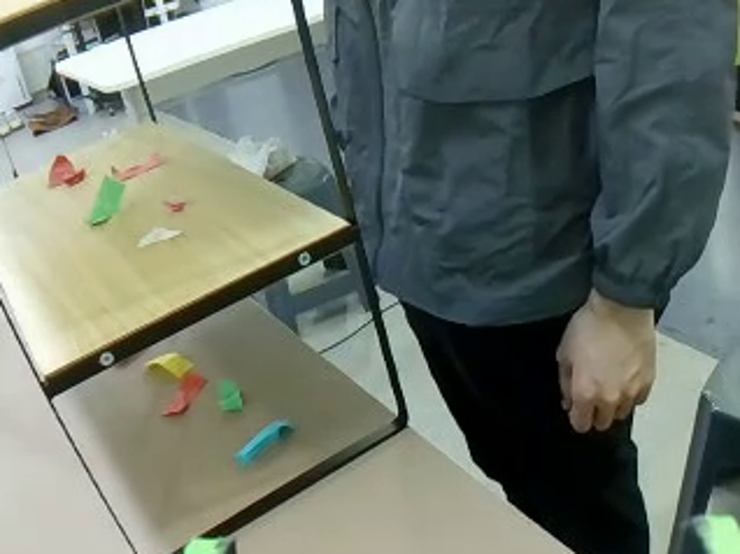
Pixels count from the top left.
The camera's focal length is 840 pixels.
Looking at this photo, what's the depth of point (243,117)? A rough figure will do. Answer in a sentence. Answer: In camera coordinates, point (243,117) has a depth of 402 centimetres.
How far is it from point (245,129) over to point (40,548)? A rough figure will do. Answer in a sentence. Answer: Point (245,129) and point (40,548) are 345 centimetres apart.
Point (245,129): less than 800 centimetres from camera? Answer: yes
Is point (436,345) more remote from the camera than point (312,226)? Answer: yes
